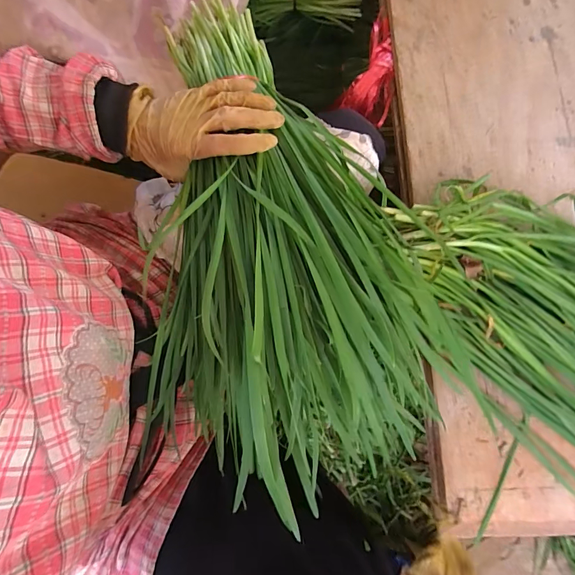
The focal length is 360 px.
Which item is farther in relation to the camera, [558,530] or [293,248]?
[558,530]

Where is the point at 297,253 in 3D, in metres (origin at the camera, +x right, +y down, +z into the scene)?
(0.008, -0.030, 0.303)

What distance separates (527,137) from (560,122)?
0.052 m

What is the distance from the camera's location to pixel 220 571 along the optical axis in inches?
14.52

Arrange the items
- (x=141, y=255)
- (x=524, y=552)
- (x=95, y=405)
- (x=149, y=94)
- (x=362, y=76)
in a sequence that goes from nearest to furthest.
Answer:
(x=95, y=405) < (x=149, y=94) < (x=141, y=255) < (x=362, y=76) < (x=524, y=552)

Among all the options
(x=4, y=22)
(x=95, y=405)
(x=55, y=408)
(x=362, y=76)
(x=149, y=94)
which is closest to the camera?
(x=55, y=408)

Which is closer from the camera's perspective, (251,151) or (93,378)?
(93,378)

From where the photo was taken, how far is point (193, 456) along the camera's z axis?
1.348 feet

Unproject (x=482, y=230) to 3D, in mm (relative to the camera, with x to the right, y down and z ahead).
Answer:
(194, -58, 360)

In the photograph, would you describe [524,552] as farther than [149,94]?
Yes

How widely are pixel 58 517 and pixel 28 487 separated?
0.071 m

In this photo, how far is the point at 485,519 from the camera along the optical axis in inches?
14.50

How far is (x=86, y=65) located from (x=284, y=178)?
0.216 meters

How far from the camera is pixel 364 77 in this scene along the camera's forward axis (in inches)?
18.71

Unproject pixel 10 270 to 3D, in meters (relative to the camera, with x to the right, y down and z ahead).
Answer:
(-0.186, -0.012, 0.234)

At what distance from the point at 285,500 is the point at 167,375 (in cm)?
15.9

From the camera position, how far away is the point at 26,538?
0.724ft

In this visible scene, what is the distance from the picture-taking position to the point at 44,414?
0.741 ft

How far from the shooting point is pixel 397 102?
1.481 feet

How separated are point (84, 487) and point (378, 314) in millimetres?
257

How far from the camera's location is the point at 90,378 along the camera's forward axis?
0.259 m

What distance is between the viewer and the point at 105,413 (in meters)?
0.272

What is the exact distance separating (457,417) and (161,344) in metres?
0.309
